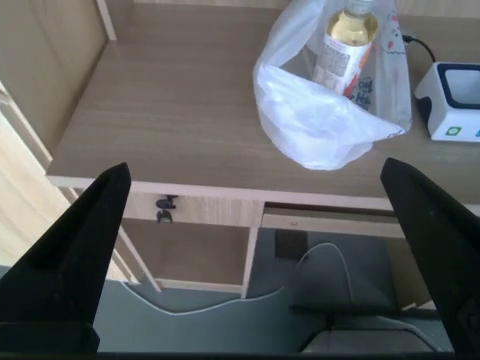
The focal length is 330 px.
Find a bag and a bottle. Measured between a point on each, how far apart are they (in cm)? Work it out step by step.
Bag: pixel (322, 128), depth ≈ 42.0 cm
Bottle: pixel (351, 31), depth ≈ 44.5 cm
Gap in the image plane ≈ 14.4 cm
Depth gap = 44.5 - 42.0 = 2.5 cm
Distance = sqrt(gap in the image plane^2 + depth gap^2) = sqrt(14.4^2 + 2.5^2) = 14.6 cm
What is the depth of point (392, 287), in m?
1.108
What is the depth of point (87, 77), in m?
0.617
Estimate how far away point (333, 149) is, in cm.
43.0
